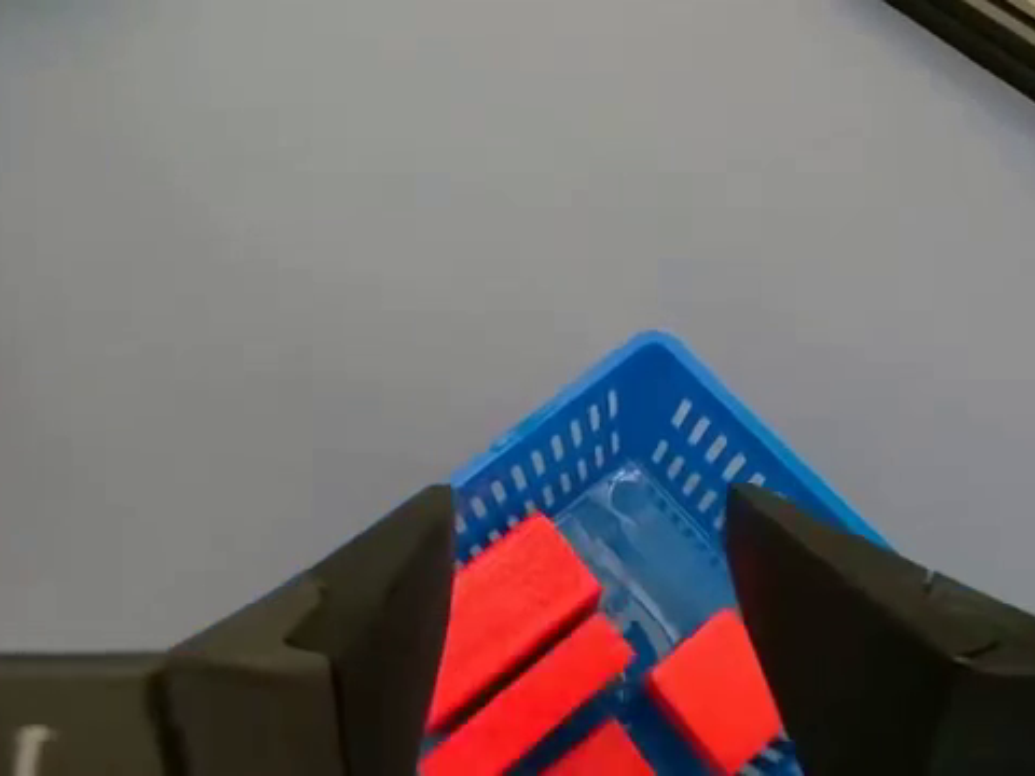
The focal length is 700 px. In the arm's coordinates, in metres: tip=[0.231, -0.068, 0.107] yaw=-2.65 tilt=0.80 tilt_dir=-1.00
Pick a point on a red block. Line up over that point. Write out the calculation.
Red block: pixel (570, 675)
Where the gripper would land: (587, 593)
Gap right in the picture ≈ -0.005 m
Gap up in the picture ≈ -0.019 m
Picture right, in the arm's axes = (cos(yaw), sin(yaw)) = (cos(-2.65), sin(-2.65)) = (-0.882, -0.472)
Picture up, in the arm's axes = (-sin(yaw), cos(yaw)) = (0.472, -0.882)
Move = gap right × picture right + gap up × picture up = -0.005 × (-0.882, -0.472) + (-0.019) × (0.472, -0.882) = (-0.005, 0.019) m
Goal = tip + move = (0.231, -0.068) + (-0.005, 0.019) = (0.226, -0.049) m
Distance to move = √((-0.005)² + 0.019²) = 0.01965 m
Lined up already (within 0.02 m)? 0.01965 < 0.02, so yes
